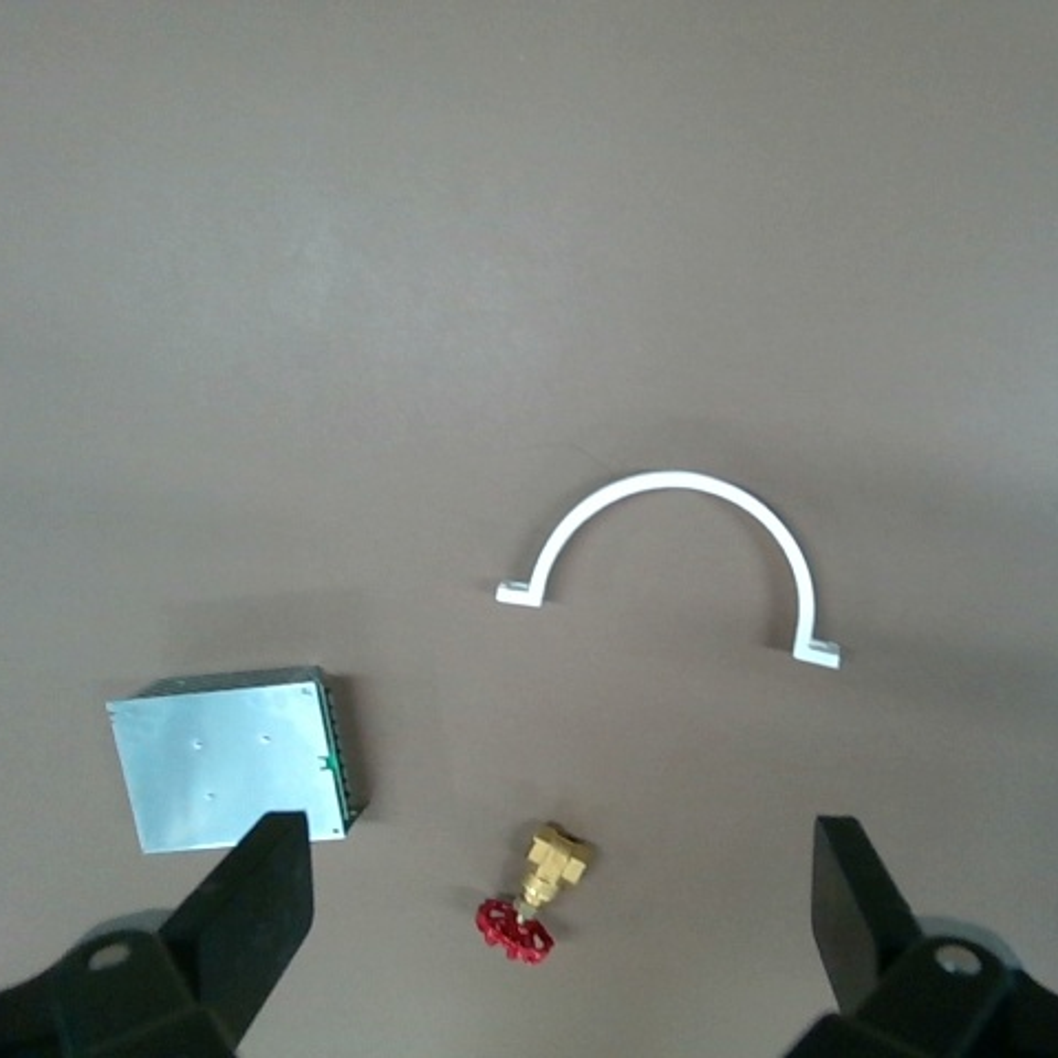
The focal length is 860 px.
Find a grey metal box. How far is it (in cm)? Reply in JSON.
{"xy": [234, 754], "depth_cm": 50.2}
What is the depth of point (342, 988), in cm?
56.6
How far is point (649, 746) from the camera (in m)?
0.524
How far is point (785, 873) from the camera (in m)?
0.532
